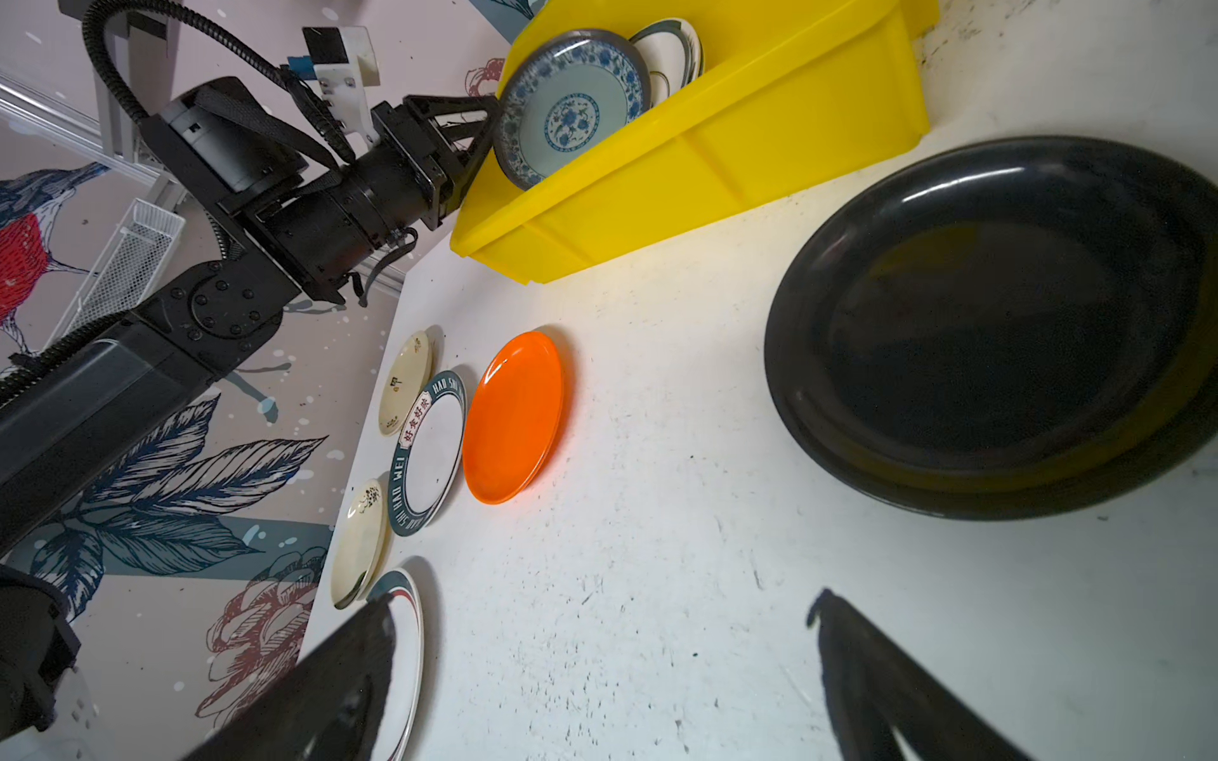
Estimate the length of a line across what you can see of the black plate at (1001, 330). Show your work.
Physical size: about 14.5 cm
Edges: (991, 140), (991, 519)
Apparent size = 519 - 140 = 379 px
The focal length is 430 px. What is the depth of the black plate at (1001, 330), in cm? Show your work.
Depth = focal length * physical size / apparent size = 430 * 14.5 / 379 = 16.5 cm
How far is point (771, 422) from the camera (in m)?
0.23
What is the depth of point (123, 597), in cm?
57.6
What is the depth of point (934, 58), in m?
0.23
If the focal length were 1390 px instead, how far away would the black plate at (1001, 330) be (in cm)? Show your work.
Depth = focal length * physical size / apparent size = 1390 * 14.5 / 379 = 53.2 cm
